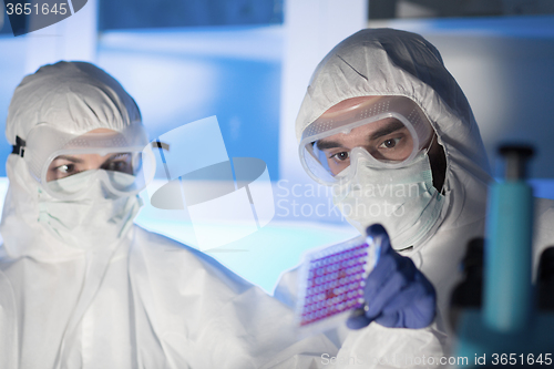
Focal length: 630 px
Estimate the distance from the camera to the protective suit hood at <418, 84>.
77.2 centimeters
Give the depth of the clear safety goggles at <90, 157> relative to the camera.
88.9 centimeters
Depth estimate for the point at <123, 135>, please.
91.5 centimeters
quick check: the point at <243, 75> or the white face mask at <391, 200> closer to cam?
the white face mask at <391, 200>
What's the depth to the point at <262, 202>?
98.6 centimeters
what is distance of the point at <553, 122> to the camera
91.1 centimeters
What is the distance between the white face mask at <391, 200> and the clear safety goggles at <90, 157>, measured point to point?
42.4 centimeters
